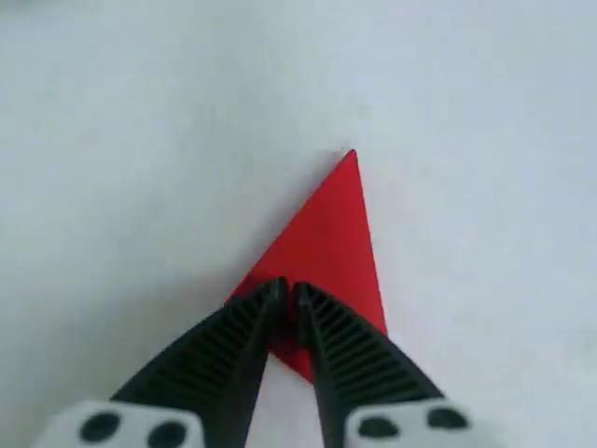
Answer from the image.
**Question:** Say whether pixel (135, 54) is located less than 9 centimetres from the camera that shot this. True or false?
**Answer:** False

**Question:** Let me know the depth of pixel (565, 380).
**Answer:** 14.9 centimetres, roughly.

**Question:** Between the red triangle @ (327, 242) and pixel (168, 329), what's the distance?
**Answer:** Somewhere around 5.9 centimetres.

